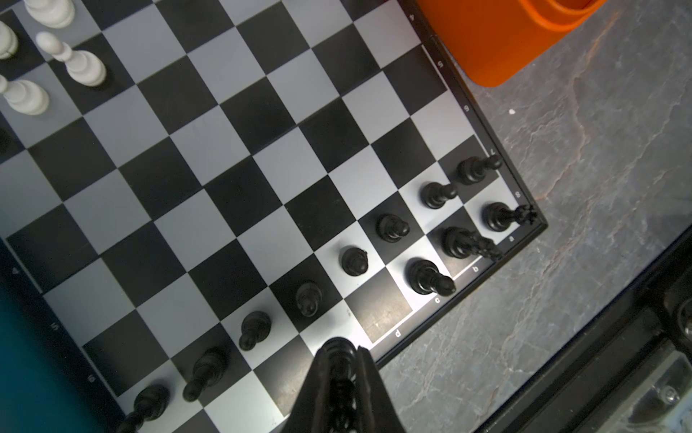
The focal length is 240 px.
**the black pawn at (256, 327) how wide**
1.5 cm.

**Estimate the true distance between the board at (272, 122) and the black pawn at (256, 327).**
10.7 cm.

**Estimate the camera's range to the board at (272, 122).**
14.3 cm.

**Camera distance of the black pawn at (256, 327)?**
12.6 cm.

